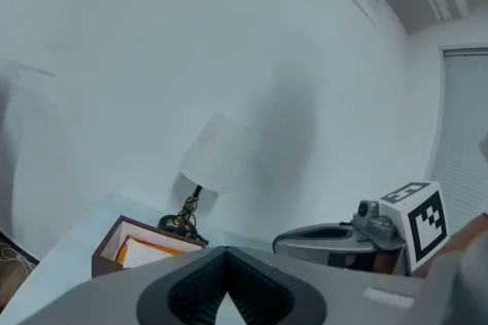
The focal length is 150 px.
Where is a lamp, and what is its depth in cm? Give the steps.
Location: (215, 158)
Endpoints: (180, 165), (225, 187)
Apparent size = √((225 - 180)² + (187 - 165)²) = 50 px
Real size ≈ 12.2 cm
Distance from the camera = focal length × real size / apparent size = 150 × 12.2 / 50 = 36.6 cm
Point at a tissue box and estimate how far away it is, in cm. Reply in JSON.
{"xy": [126, 229], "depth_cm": 28.2}
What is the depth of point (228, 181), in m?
0.39
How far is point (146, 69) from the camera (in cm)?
39.6
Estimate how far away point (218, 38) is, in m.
0.41
